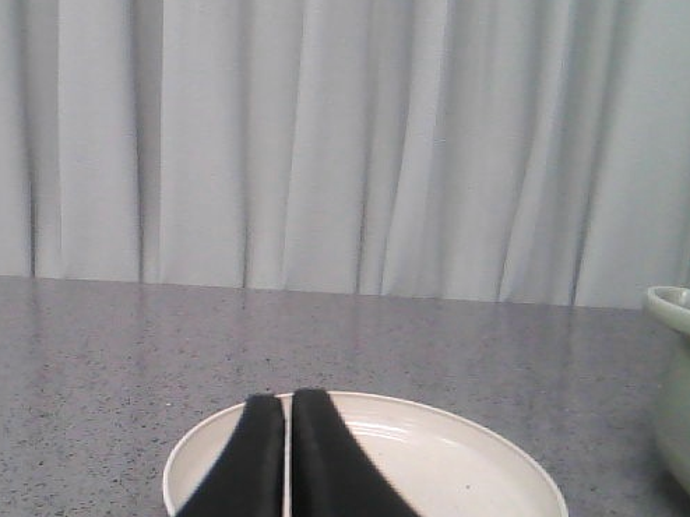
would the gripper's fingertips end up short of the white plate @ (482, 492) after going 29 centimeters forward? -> No.
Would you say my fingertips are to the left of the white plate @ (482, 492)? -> Yes.
